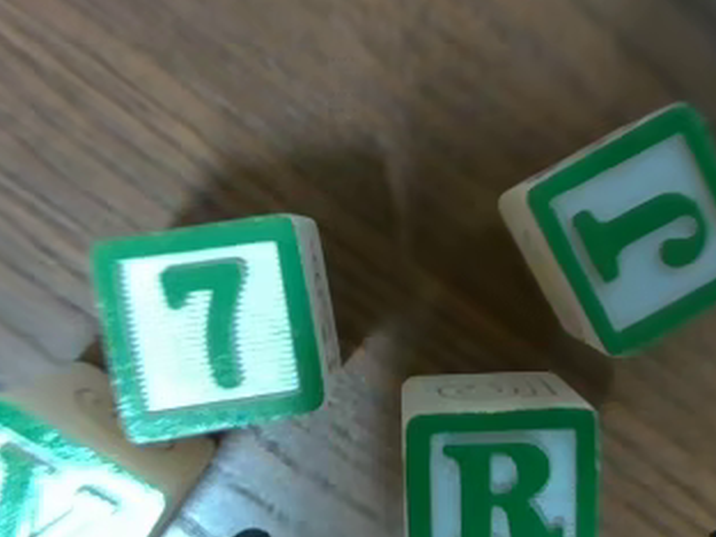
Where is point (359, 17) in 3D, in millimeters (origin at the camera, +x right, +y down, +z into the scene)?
(1, -45, 139)

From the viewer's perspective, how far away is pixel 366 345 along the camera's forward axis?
0.464ft

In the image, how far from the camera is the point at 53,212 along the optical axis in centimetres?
14.3

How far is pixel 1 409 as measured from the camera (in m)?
0.114

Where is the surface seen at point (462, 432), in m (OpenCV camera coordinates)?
(0.016, 0.025, 0.111)

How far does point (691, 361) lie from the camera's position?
138 mm

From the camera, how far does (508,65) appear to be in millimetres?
138

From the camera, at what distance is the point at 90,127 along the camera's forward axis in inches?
5.59

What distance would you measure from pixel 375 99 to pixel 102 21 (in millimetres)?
49

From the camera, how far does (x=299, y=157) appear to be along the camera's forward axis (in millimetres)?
140

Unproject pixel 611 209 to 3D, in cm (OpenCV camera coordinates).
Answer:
(3.8, -0.9, 10.8)

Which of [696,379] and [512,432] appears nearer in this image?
[512,432]

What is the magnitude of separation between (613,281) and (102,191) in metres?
0.091

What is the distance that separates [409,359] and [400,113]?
0.150ft

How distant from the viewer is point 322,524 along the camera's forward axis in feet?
0.469

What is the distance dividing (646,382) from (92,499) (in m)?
0.098

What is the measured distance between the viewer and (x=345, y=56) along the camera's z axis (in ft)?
0.457

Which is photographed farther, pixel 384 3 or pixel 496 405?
pixel 384 3

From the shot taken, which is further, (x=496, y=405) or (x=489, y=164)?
(x=489, y=164)

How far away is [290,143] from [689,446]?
9.7 cm

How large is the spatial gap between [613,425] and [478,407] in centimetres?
4.3
